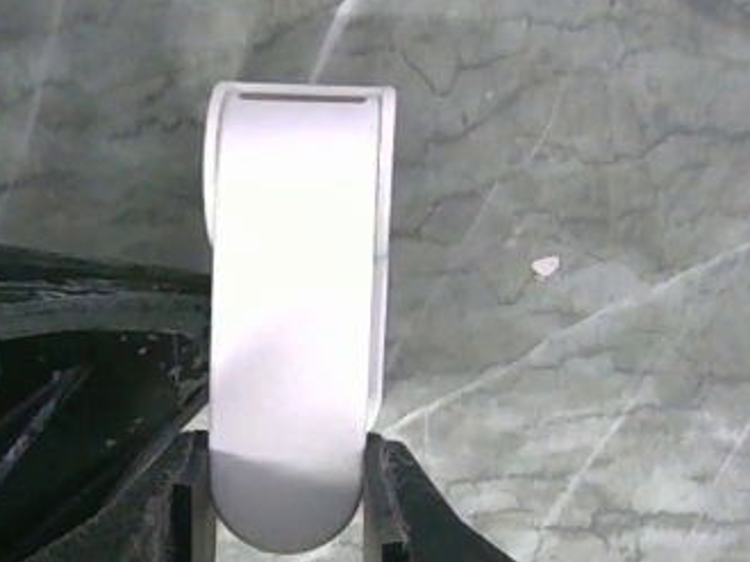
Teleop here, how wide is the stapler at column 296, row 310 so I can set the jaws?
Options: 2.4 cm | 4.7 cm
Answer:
2.4 cm
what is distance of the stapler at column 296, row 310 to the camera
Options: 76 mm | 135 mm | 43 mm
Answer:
135 mm
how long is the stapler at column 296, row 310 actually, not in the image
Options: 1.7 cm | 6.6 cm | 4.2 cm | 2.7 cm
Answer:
6.6 cm
